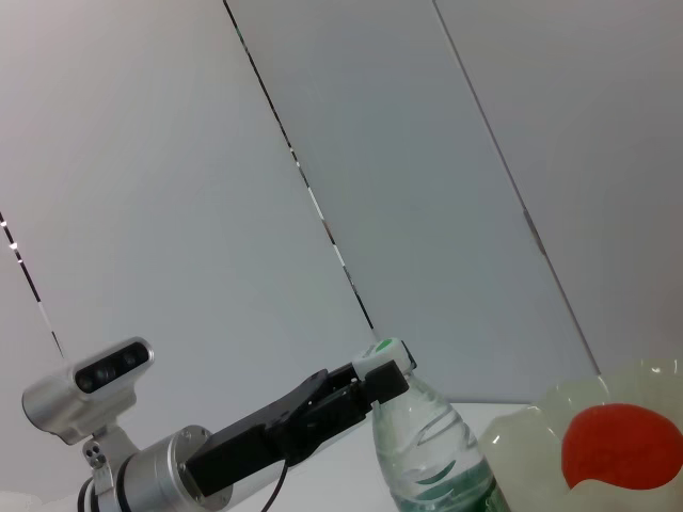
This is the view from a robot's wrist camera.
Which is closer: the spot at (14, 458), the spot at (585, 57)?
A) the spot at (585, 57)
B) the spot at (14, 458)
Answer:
A
